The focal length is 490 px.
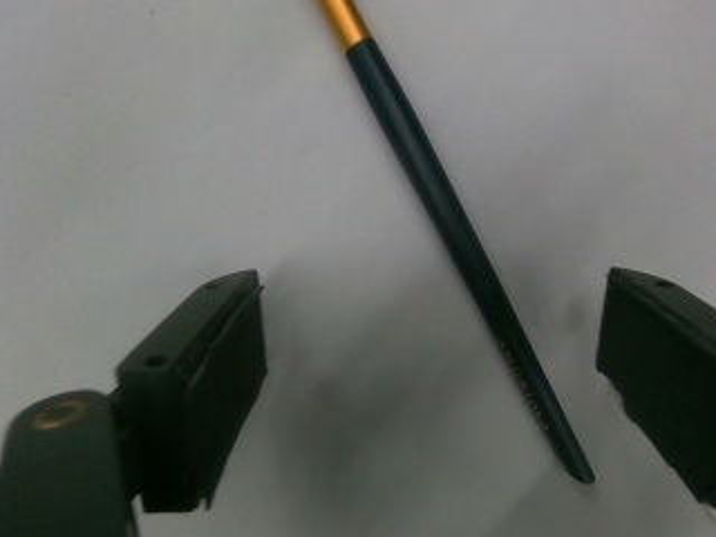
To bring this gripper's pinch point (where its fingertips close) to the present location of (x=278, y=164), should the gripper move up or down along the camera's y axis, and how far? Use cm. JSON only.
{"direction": "up", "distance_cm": 3.1}

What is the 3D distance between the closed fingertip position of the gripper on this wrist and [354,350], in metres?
0.020

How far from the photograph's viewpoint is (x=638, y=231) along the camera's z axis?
0.357 ft

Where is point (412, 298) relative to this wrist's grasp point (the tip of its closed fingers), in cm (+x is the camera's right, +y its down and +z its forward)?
(-0.4, -0.1, -0.4)

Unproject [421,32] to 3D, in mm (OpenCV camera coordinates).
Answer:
(14, -53, 109)

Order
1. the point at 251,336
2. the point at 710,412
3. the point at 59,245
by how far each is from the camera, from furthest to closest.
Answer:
the point at 59,245
the point at 251,336
the point at 710,412

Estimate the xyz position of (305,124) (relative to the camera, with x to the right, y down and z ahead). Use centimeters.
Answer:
(-1.1, -3.2, 10.8)

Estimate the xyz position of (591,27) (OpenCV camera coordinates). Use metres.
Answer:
(0.054, -0.056, 0.109)

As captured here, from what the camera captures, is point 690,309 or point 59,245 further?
point 59,245

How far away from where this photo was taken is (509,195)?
10.9 centimetres

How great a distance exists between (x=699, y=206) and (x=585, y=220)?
2.8 cm

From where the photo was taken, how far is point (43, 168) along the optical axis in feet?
0.355

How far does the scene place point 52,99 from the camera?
108 millimetres

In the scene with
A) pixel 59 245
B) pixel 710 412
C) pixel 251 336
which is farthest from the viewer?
pixel 59 245

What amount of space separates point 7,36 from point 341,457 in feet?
0.382

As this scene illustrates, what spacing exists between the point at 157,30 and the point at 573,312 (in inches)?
4.42

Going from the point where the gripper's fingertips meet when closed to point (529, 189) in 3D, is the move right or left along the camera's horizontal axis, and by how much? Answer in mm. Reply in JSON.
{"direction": "right", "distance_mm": 23}

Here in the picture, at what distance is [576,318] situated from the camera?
109mm

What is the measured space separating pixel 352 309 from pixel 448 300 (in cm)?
2.2

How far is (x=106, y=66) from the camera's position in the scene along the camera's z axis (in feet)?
0.355

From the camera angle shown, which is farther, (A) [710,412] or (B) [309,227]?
(B) [309,227]

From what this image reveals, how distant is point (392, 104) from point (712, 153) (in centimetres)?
7.6

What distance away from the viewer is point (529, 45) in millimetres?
109

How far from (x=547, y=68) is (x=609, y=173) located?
28 millimetres

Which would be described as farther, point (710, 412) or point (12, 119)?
point (12, 119)

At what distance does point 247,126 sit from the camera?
10.8cm

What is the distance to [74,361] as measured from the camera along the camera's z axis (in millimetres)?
108
